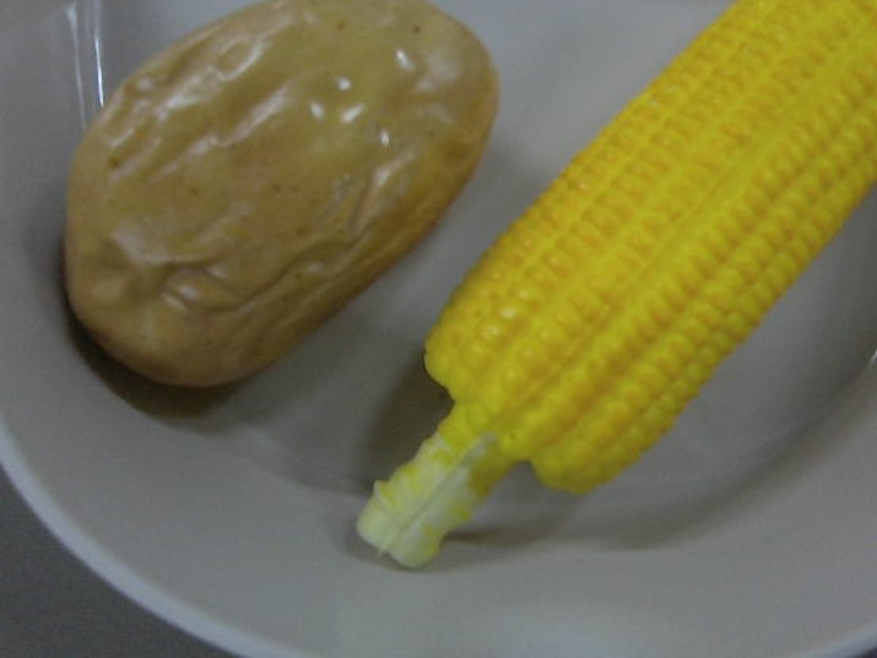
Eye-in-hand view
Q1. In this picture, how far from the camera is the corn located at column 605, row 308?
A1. 5.2 in

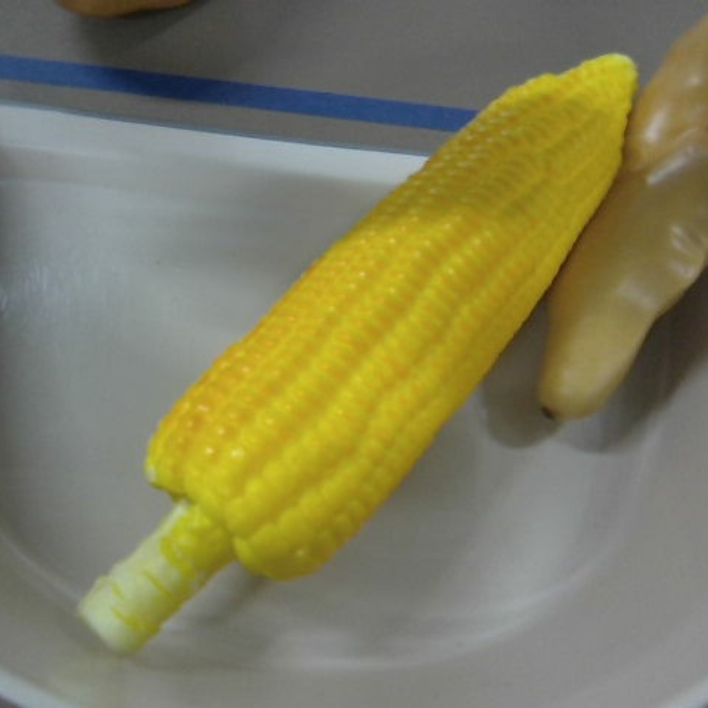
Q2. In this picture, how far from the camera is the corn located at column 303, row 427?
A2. 5.4 in

